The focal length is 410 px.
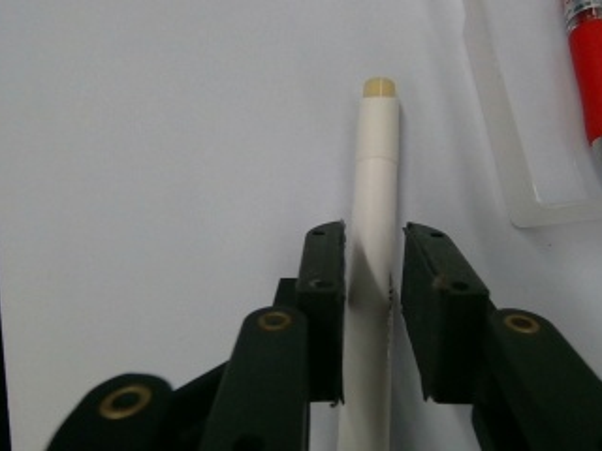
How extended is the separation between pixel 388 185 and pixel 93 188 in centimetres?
9.8

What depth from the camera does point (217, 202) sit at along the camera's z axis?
133 millimetres

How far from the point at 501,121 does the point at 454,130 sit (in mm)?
15

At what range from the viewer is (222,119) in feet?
0.46

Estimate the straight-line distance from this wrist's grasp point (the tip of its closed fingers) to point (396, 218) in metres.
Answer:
0.01

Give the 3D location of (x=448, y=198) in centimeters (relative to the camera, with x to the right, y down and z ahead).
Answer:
(4.5, -0.8, 12.0)

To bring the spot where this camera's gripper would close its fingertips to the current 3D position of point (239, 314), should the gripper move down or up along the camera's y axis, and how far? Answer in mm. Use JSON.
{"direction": "down", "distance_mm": 18}

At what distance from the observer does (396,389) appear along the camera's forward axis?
106 mm

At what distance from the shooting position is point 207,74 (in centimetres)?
14.8

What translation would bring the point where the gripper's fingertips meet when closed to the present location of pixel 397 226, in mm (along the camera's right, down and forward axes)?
(11, -8, 9)

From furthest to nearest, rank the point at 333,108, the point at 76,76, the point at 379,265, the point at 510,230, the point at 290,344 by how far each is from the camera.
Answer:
the point at 76,76
the point at 333,108
the point at 510,230
the point at 379,265
the point at 290,344

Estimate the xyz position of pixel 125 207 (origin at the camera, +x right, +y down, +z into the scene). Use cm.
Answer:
(-5.7, -0.6, 13.8)

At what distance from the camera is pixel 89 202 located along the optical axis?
5.53 inches

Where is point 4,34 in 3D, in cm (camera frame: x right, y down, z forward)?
(-11.6, -7.5, 16.9)

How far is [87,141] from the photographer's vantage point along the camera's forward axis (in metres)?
0.15

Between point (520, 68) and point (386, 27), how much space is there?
1.87 inches

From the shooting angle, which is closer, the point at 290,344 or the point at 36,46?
the point at 290,344

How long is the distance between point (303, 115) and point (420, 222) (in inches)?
2.07

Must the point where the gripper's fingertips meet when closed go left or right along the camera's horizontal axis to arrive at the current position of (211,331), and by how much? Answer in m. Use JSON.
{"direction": "left", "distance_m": 0.043}

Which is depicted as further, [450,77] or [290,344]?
[450,77]

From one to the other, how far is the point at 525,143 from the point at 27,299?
16.3 centimetres

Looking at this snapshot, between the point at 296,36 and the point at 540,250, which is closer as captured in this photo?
the point at 540,250

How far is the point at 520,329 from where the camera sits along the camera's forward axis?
0.205ft

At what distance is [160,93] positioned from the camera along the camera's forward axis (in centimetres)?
14.9

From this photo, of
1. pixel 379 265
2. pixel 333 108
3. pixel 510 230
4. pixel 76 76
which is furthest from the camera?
pixel 76 76

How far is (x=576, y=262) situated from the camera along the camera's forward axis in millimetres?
109

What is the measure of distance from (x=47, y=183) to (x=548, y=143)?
16.4cm
